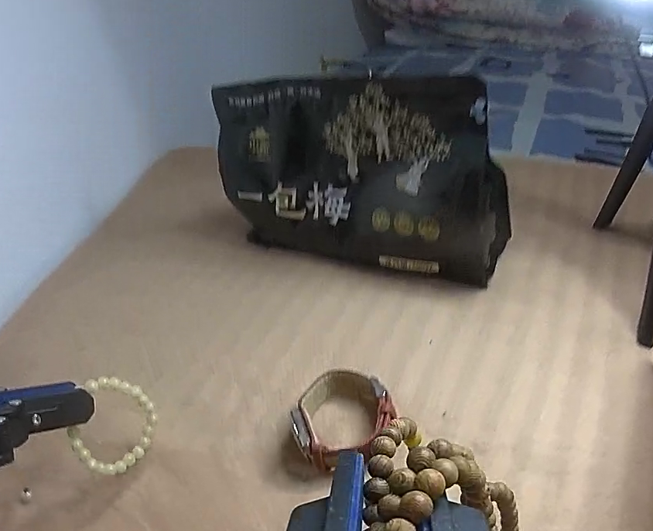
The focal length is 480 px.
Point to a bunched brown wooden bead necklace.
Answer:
(422, 484)

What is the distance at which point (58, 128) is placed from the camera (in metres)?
0.51

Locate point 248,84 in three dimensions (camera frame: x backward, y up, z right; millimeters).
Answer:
(-360, 145, -64)

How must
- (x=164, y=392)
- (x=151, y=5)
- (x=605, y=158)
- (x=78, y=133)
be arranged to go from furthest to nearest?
(x=151, y=5), (x=78, y=133), (x=605, y=158), (x=164, y=392)

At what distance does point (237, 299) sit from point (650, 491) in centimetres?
32.0

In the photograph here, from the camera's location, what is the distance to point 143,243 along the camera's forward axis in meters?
0.50

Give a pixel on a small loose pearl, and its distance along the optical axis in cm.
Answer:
(25, 495), 27.0 cm

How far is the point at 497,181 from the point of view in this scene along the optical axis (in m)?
0.31

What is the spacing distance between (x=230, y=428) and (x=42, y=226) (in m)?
0.40

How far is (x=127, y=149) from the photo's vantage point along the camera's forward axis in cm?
60.6

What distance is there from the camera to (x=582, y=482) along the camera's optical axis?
0.644ft

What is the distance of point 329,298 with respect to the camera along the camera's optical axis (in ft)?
1.17

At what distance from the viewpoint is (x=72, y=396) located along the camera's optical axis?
8.34 inches

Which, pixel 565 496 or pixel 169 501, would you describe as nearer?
pixel 565 496

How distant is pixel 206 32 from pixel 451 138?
559 millimetres

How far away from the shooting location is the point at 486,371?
270 millimetres

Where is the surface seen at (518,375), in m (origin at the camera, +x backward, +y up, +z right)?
(-0.260, -0.064, 0.114)

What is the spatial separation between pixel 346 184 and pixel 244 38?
0.55 m

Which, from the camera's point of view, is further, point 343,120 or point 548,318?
point 343,120
